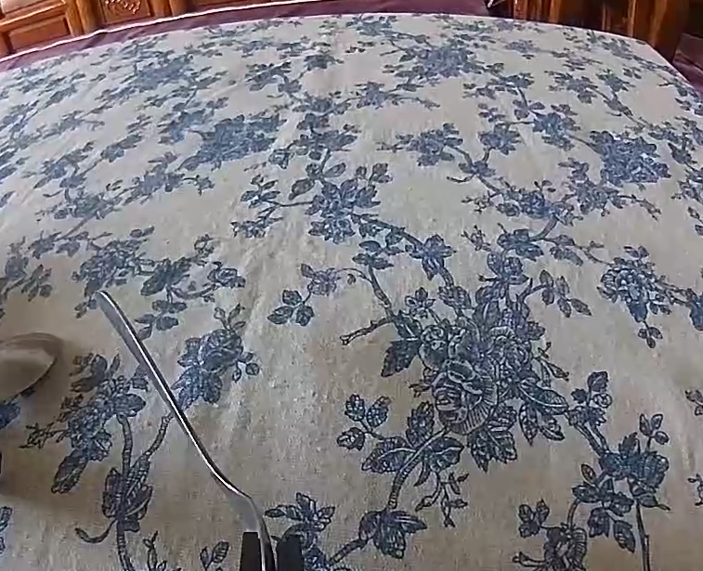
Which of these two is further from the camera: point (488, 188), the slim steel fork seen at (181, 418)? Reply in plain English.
Point (488, 188) is further away.
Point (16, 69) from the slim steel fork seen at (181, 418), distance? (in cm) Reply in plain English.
Best guess: 60.4 centimeters.
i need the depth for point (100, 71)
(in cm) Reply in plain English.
About 48.6 centimeters from the camera.
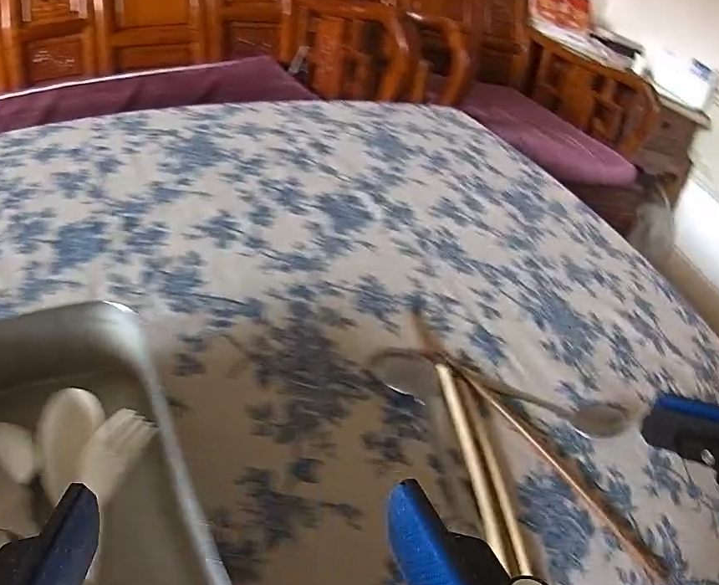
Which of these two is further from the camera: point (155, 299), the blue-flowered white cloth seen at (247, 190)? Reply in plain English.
The blue-flowered white cloth seen at (247, 190) is further away.
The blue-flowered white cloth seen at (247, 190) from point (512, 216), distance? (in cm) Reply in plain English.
Best guess: 27.8 centimeters.
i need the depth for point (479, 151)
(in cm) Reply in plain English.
About 66.9 centimeters from the camera.
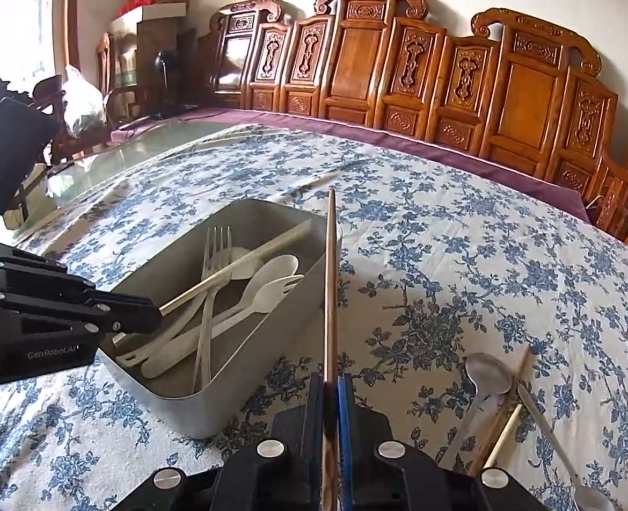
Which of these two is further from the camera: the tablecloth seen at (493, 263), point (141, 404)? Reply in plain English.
The tablecloth seen at (493, 263) is further away.
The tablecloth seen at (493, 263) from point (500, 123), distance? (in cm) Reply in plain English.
Best guess: 96.7 centimeters.
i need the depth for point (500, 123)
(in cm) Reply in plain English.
About 101.9 centimeters from the camera.
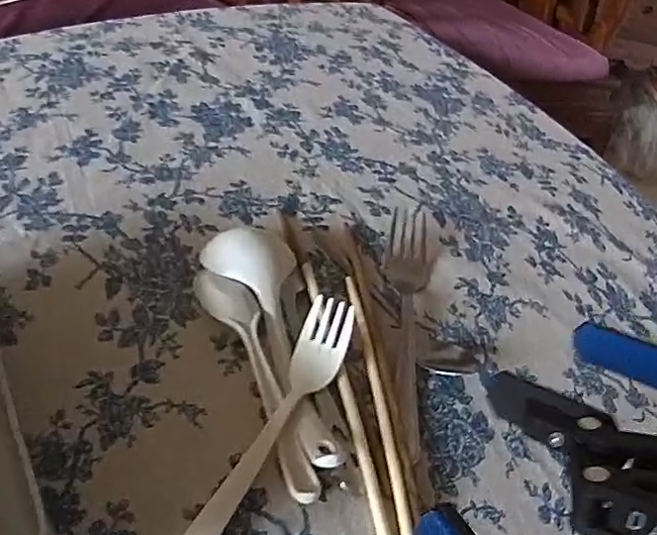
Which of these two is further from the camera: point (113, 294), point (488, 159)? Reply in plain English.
Point (488, 159) is further away.
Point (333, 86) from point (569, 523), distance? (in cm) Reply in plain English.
Best guess: 43.9 centimeters.
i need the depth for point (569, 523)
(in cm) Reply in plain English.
About 26.6 centimeters from the camera.
